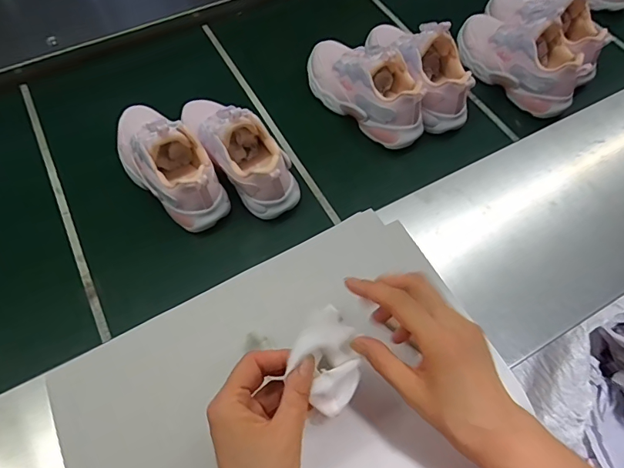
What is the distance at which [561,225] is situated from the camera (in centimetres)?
54.9

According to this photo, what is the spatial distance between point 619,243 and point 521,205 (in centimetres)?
12.4

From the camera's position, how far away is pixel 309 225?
57.5 centimetres

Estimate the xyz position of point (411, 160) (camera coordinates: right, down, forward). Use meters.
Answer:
(0.148, -0.109, 0.639)

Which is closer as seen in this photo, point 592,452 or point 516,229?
point 516,229

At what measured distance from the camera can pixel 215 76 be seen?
0.711 m

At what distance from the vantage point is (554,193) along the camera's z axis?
571 millimetres

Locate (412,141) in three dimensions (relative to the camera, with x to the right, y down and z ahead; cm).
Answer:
(14.5, -13.4, 62.2)

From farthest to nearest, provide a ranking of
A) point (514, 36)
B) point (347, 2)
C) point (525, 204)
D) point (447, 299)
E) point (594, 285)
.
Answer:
point (347, 2), point (514, 36), point (525, 204), point (594, 285), point (447, 299)

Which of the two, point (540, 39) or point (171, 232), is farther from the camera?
point (540, 39)

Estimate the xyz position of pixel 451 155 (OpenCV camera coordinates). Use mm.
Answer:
(212, -120, 657)

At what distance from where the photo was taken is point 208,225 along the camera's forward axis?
1.826 ft

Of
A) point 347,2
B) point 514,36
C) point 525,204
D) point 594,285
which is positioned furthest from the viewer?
point 347,2

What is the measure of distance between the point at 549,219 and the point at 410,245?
22.1 centimetres

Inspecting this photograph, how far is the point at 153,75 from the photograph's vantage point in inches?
27.86

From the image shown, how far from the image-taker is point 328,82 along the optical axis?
25.54 inches

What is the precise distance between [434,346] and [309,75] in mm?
527

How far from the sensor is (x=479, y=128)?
0.672 meters

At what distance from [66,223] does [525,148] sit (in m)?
0.637

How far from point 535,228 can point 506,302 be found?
114 mm

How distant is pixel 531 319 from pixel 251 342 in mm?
318

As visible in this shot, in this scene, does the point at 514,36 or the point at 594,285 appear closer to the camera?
the point at 594,285

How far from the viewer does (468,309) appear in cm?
49.4
